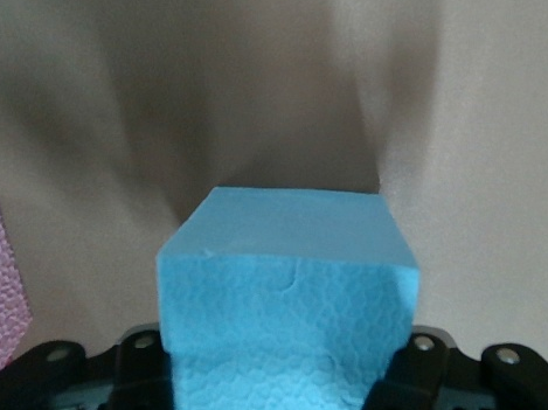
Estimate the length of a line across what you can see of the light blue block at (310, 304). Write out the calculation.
Actual size ≈ 5.8 cm
Edges: (160, 304), (414, 304)
Size in the image = 414 − 160 = 254 px
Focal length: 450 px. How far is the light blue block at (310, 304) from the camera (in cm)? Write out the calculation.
Distance from the camera = focal length × actual size / size in the image = 450 × 5.8 / 254 = 10.3 cm
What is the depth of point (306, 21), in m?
0.131
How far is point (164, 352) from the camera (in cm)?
11.0
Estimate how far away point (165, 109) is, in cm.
14.0
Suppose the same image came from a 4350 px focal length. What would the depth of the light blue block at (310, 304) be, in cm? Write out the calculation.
Distance from the camera = focal length × actual size / size in the image = 4350 × 5.8 / 254 = 99.3 cm
